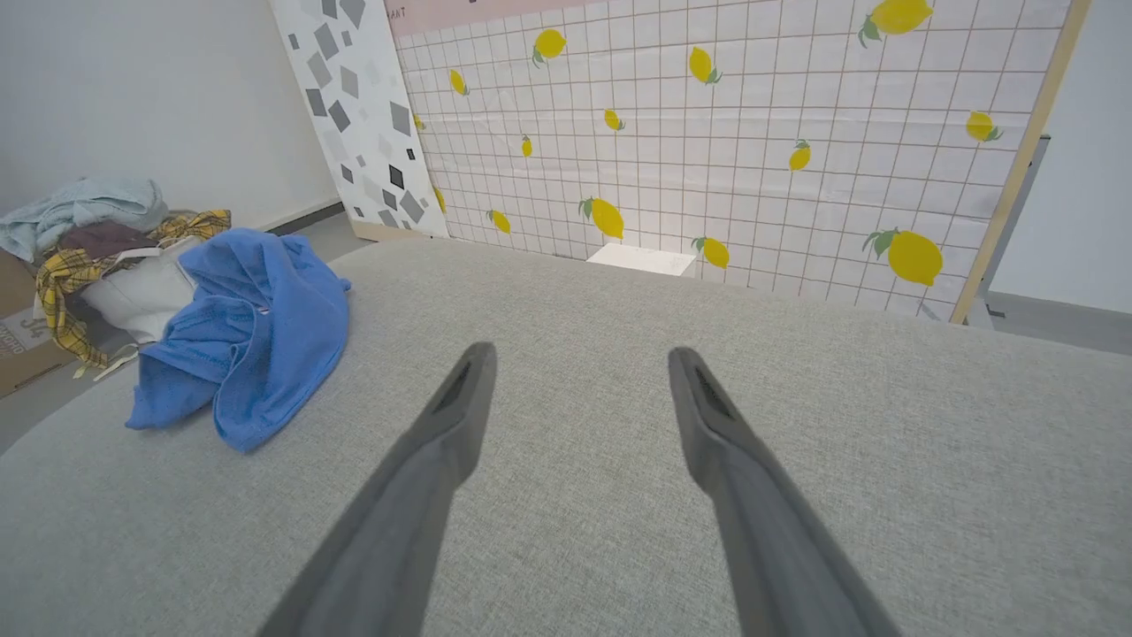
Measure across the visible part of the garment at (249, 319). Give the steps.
True span ≈ 15.8 cm
Opposite edges: (223, 439), (268, 234)
Span in pixels = √((268 - 223)² + (439 - 234)²) = 210 px
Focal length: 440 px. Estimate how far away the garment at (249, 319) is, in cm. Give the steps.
Depth = focal length · true span / span in pixels = 440 · 15.8 / 210 = 33.1 cm
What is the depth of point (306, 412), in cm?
31.6
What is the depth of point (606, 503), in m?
0.225
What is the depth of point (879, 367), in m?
0.289
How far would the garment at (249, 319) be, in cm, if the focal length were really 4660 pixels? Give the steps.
Depth = focal length · true span / span in pixels = 4660 · 15.8 / 210 = 350.6 cm
